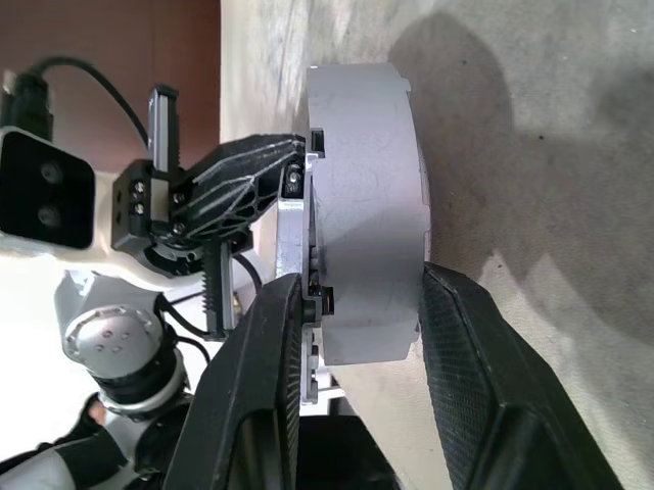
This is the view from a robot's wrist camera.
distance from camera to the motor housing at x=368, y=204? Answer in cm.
approx. 9.2 cm

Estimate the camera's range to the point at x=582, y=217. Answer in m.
approx. 0.086 m

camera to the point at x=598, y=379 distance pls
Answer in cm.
approx. 8.6 cm

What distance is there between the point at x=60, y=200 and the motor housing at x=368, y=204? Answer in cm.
approx. 14.1 cm

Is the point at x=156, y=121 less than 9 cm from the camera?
no

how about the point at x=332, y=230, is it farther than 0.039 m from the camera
yes

